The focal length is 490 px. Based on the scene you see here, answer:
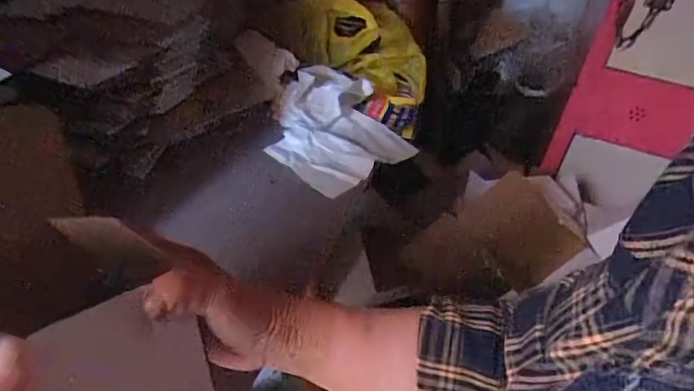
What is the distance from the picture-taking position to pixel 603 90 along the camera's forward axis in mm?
825

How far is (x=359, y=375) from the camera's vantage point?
0.334 metres

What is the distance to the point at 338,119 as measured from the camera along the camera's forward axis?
0.673 m

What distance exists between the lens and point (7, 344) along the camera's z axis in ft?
0.659

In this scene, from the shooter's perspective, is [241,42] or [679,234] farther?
[241,42]

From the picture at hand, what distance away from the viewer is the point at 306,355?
329 millimetres

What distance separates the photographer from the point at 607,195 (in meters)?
0.903

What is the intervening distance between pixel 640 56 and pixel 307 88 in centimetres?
52.1

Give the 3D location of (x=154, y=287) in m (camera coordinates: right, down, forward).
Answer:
(-0.107, 0.051, 0.274)

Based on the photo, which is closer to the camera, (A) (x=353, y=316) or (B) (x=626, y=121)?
(A) (x=353, y=316)

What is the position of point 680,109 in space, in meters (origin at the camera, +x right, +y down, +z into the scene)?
(0.550, -0.142, 0.811)

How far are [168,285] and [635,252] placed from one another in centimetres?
23.2

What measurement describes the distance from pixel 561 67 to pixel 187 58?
0.852 metres

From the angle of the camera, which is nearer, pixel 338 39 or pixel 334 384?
pixel 334 384

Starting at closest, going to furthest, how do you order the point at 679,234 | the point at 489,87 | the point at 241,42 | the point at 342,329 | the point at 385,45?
the point at 679,234
the point at 342,329
the point at 241,42
the point at 385,45
the point at 489,87

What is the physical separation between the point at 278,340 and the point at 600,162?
0.781 m

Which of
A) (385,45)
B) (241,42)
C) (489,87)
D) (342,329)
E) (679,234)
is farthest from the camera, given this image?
(489,87)

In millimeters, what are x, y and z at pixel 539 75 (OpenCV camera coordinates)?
(442, -274, 1126)

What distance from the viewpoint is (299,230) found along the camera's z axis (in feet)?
2.547

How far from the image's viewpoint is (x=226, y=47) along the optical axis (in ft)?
2.269

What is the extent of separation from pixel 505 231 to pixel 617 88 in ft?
1.025

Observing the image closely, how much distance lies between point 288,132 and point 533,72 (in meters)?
0.708

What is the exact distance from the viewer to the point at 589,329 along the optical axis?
20.6 cm
